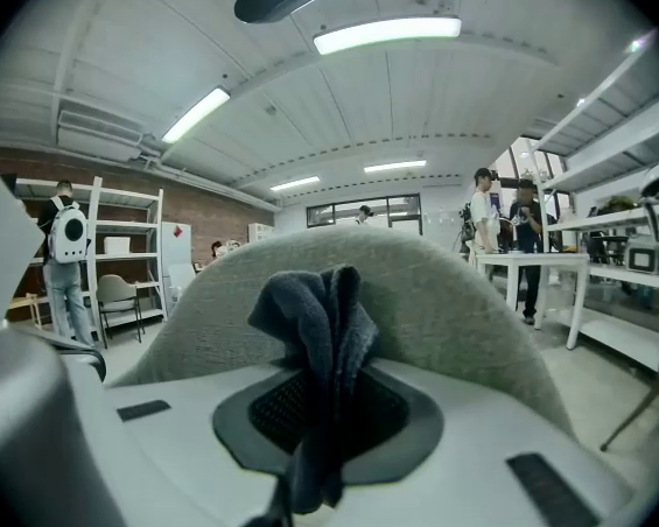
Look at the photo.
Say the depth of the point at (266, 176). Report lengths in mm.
3655 mm
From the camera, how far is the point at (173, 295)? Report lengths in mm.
1977 mm
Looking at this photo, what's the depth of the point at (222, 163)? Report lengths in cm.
308.4 cm
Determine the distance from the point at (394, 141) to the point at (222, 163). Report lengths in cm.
345.7 cm
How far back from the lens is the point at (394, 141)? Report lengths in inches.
108.8 in
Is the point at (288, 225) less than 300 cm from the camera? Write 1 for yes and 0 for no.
0
